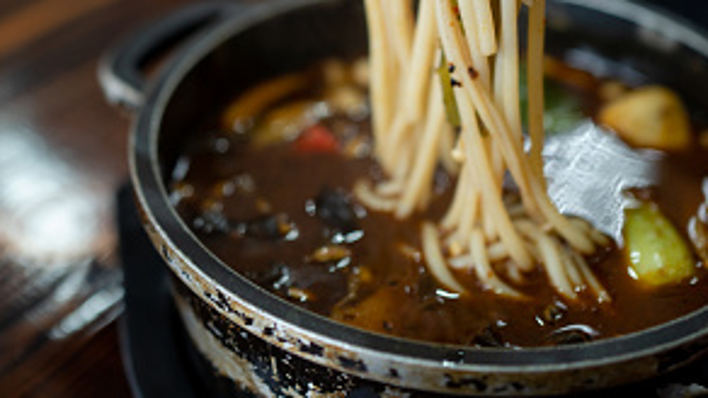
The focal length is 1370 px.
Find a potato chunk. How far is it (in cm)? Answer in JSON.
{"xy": [648, 120], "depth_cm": 44.4}
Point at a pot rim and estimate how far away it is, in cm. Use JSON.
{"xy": [452, 355], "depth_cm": 32.2}
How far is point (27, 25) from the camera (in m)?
0.59
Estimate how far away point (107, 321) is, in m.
0.43
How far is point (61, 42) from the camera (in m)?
0.57
